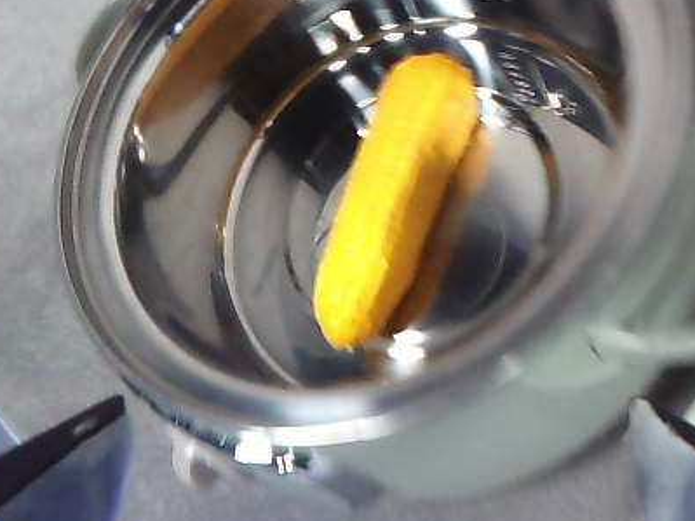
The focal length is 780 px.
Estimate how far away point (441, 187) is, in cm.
33.2
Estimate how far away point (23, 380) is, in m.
0.47
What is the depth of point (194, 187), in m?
0.36
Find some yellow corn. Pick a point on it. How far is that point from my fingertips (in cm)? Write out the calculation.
Where the fingertips would meet: pixel (378, 415), depth ≈ 13.4 cm
Yellow corn: pixel (392, 199), depth ≈ 31.1 cm
Ahead = object depth − fingertip depth = 31.1 − 13.4 = 17.7 cm
Right of the fingertips ≈ 0.5 cm
Down from the fingertips ≈ -5.2 cm
Straight-line distance = √(ahead² + right² + down²) = √(17.7² + 0.5² + (-5.2)²) = 18.5 cm
